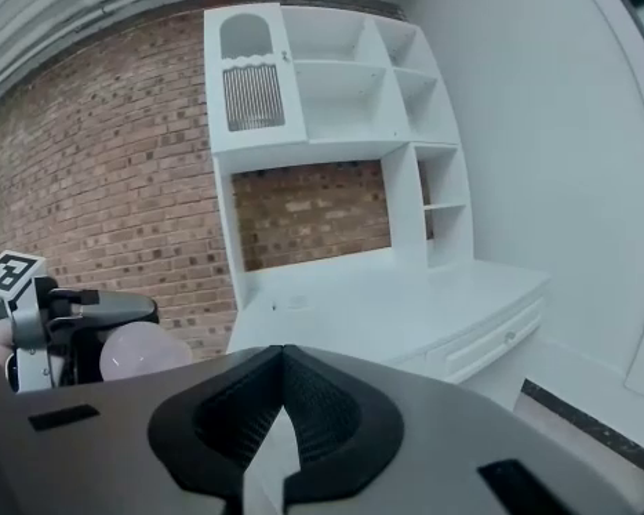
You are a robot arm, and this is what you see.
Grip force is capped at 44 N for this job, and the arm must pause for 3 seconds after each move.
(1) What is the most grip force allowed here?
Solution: The grip force is capped at 44 N.
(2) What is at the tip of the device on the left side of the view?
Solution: A pale pinkish, rounded object is at its tip.
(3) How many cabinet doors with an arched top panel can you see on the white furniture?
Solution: Just one.
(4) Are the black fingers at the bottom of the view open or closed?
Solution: They look closed, with their tips meeting.
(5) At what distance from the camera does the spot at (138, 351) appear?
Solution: 0.12 metres.
